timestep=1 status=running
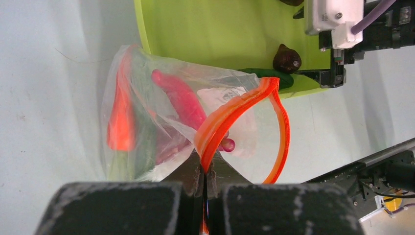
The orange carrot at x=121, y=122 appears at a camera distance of 11.7 inches.
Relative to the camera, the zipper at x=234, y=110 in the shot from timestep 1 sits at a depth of 4.5 inches.
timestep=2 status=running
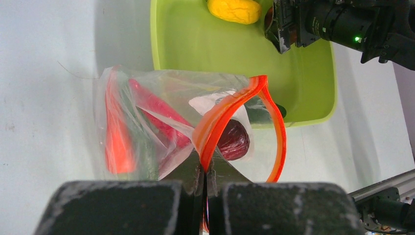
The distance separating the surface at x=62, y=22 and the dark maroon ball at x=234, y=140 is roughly 12.2 inches.
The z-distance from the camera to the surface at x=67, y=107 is 11.8 inches.
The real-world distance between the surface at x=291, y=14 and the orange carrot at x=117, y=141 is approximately 13.2 inches.
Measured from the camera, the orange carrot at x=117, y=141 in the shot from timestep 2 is 11.0 inches away.
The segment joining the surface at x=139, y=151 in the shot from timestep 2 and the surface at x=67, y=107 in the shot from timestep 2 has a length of 5.1 inches.
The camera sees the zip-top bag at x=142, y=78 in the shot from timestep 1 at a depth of 11.1 inches.
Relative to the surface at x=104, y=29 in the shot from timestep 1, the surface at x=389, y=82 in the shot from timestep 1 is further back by 8.6 inches.
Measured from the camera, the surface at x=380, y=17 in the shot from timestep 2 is 10.0 inches away.
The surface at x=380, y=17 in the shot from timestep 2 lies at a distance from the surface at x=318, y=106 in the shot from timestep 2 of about 7.8 inches.
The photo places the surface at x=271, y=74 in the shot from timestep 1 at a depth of 14.9 inches.
